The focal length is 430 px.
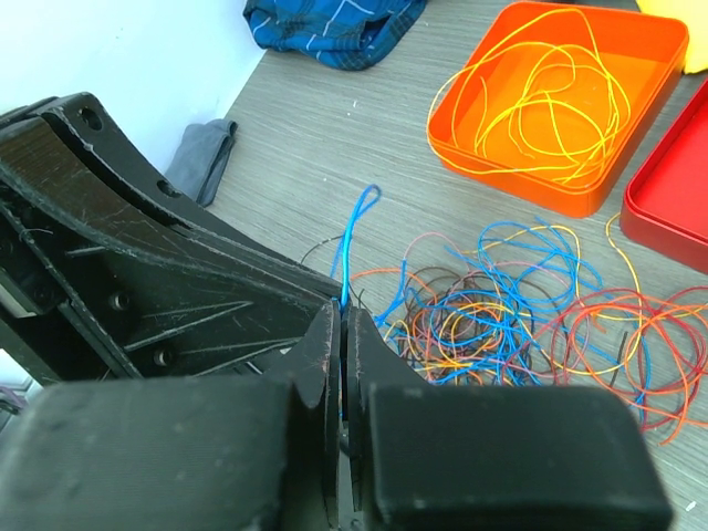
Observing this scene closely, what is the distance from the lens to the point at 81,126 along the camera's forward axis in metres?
0.138

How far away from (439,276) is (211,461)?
43.8 cm

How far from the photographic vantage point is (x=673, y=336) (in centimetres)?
35.1

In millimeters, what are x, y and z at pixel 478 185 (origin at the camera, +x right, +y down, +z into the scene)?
(135, -87, 475)

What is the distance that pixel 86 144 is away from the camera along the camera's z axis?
13.8cm

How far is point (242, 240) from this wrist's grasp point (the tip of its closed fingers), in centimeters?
4.9

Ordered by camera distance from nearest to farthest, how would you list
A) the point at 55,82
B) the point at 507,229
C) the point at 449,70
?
the point at 507,229 < the point at 449,70 < the point at 55,82

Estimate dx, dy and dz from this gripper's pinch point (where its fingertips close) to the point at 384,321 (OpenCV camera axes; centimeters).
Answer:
(3.4, 4.3, 32.3)

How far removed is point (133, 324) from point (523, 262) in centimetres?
36.2

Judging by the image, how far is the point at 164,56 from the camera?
68.7 cm

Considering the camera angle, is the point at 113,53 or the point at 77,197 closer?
the point at 77,197

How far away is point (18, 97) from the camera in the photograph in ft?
1.885

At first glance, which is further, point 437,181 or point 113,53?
point 113,53

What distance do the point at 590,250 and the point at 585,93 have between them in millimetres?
175

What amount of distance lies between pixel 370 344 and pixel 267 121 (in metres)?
0.632

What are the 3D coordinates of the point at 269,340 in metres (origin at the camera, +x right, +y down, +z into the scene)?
(-0.033, 0.029, 0.168)

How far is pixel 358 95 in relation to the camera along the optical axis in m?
0.600

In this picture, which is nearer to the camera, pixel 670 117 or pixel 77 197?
pixel 77 197

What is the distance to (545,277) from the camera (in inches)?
16.18

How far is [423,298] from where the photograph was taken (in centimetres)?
46.0

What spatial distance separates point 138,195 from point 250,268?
45 mm

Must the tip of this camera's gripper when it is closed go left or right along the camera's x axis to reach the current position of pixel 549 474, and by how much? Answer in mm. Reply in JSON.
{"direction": "right", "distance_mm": 16}

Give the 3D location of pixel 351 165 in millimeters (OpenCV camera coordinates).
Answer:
(-6, -130, 565)

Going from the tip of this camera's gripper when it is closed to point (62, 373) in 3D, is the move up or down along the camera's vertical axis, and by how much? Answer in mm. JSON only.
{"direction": "down", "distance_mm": 19}

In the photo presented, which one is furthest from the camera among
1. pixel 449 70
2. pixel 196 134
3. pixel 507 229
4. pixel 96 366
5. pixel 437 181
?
pixel 196 134

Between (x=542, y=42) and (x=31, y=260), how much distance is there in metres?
0.540

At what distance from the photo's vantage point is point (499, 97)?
0.495 m
